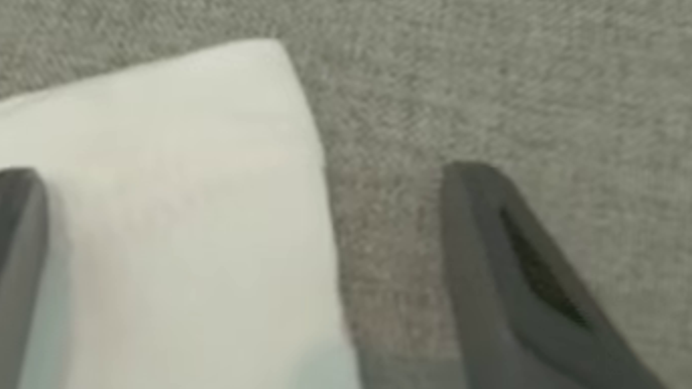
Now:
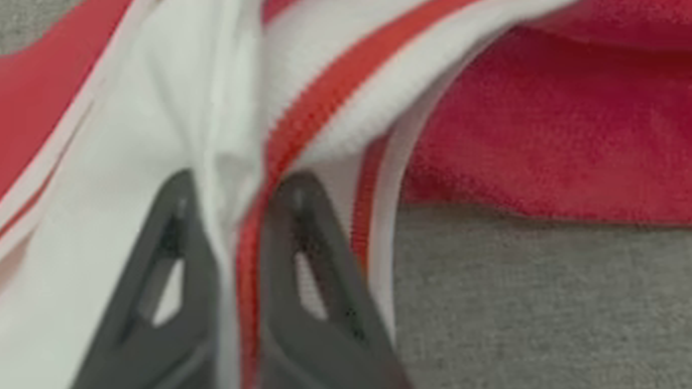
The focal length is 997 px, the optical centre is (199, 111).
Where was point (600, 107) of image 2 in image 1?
out of view
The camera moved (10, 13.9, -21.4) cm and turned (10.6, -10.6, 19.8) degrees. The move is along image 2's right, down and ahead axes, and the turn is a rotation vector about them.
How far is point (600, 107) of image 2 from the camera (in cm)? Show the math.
Match in image 1: out of view, so can't triangulate
Estimated depth ≈ 17.3 cm
